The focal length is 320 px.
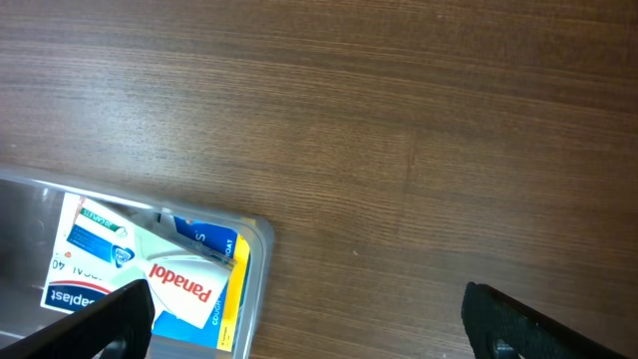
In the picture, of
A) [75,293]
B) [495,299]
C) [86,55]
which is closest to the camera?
[495,299]

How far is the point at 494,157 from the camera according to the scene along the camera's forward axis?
27.8 cm

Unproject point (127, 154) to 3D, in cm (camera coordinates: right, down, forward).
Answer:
(-17.8, -2.3, 30.3)

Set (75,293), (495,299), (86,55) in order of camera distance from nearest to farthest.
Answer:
(495,299)
(75,293)
(86,55)

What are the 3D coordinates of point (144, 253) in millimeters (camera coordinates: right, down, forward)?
(-125, 55, 233)

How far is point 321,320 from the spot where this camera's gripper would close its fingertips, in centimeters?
21.4

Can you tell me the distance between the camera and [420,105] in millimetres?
284

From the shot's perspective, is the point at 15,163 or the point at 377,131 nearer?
the point at 377,131

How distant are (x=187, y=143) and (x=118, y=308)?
0.242 metres

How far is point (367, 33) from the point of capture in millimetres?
288

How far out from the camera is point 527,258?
0.905 feet

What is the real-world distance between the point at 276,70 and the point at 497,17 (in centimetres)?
20.0

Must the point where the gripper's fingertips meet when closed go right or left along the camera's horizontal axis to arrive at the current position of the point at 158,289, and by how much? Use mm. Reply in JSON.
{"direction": "left", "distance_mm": 115}

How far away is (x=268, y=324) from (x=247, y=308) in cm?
2.6

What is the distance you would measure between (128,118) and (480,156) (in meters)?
0.324

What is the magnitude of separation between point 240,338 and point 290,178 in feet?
0.486

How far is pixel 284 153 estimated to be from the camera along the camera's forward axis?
29.2 cm

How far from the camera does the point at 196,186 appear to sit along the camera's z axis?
0.977 feet

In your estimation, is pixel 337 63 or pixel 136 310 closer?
pixel 136 310

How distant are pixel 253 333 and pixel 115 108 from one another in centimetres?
24.7

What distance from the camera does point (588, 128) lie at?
273 mm

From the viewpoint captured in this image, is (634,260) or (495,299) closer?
(495,299)

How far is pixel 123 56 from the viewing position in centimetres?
30.5

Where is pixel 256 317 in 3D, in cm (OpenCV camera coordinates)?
(-5.4, 12.6, 29.1)

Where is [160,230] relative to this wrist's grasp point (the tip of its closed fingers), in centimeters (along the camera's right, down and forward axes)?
(-11.7, 0.5, 14.8)

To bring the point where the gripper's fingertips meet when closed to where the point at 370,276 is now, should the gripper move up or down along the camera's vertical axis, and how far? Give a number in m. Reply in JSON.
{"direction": "down", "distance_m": 0.052}

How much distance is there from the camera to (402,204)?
11.18 inches
